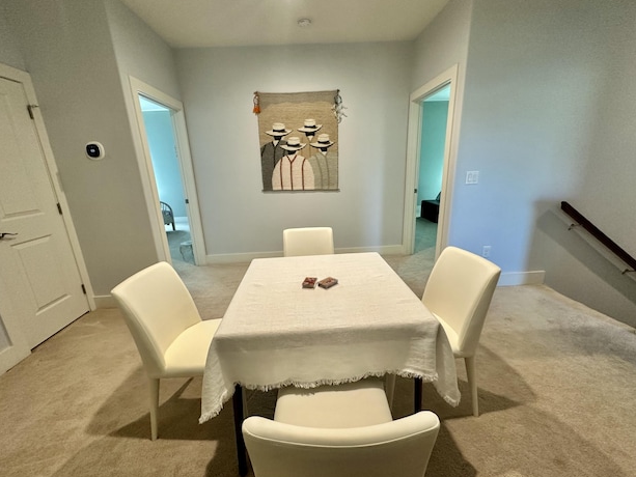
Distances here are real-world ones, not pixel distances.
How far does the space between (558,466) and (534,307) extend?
1.55 meters

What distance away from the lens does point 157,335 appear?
1169mm

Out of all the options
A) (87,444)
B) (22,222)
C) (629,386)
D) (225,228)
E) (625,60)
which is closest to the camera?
(87,444)

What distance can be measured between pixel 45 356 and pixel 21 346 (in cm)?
16

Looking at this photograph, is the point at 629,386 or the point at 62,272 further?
the point at 62,272

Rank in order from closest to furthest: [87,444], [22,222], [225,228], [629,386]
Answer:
[87,444] → [629,386] → [22,222] → [225,228]

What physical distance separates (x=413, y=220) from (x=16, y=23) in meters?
4.13

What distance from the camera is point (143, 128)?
229 centimetres

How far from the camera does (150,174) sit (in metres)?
2.36

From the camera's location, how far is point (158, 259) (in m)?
2.42

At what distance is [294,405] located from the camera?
3.07 ft

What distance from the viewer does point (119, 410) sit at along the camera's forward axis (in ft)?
4.68

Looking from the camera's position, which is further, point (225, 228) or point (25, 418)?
point (225, 228)

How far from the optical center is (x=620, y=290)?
252cm

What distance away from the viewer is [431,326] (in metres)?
0.95

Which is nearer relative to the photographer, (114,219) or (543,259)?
(114,219)

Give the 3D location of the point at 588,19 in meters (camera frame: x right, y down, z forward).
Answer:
(2.23, -1.80, 2.23)

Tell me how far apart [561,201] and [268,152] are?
3.13 m

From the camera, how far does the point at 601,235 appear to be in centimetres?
237

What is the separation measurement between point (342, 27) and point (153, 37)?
186 centimetres

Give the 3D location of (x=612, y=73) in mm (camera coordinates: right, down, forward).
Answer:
(2510, -1410, 2310)

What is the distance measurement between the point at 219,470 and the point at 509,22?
139 inches

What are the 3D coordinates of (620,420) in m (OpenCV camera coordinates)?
(1.49, 0.90, 1.32)
